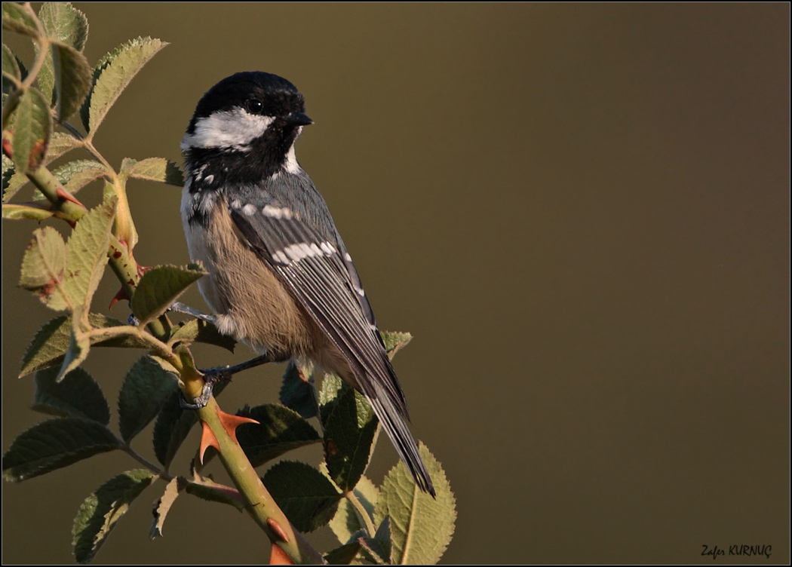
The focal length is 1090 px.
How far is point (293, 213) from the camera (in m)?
0.251
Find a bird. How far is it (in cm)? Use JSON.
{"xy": [282, 249], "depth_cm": 24.3}
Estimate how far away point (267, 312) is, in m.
0.237
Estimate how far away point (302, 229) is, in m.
0.250
